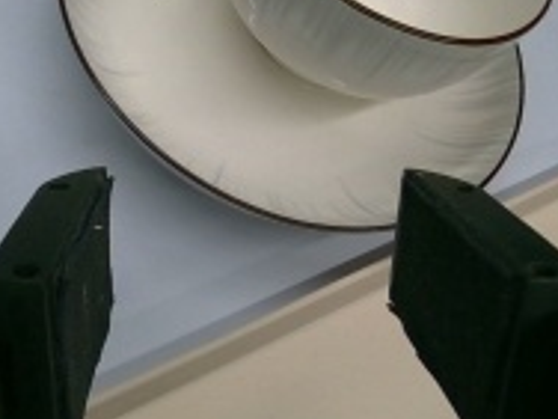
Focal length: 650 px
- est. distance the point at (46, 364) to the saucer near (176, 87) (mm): 169
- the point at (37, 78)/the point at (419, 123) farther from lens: point at (419, 123)
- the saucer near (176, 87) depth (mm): 230
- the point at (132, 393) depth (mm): 175
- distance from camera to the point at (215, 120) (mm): 232
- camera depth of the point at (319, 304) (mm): 209
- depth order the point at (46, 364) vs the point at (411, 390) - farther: point at (411, 390)
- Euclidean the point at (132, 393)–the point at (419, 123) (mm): 156
